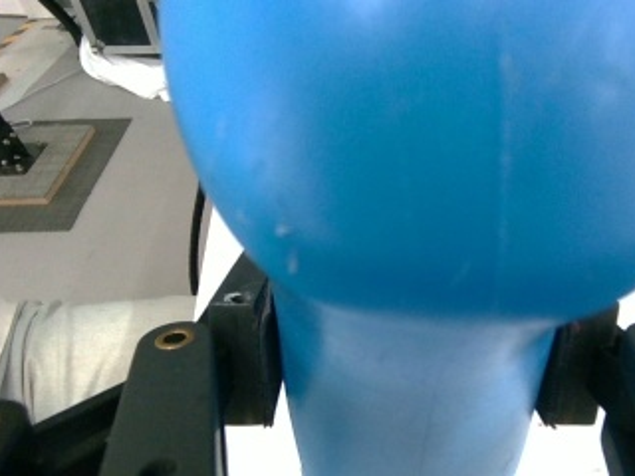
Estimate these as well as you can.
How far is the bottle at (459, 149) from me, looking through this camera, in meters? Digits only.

0.039

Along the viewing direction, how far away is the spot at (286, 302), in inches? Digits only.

2.6

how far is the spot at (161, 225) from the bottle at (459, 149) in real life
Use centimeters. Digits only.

130.5

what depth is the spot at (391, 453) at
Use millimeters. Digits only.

75

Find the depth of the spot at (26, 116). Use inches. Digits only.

67.1

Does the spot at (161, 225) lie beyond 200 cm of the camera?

No.

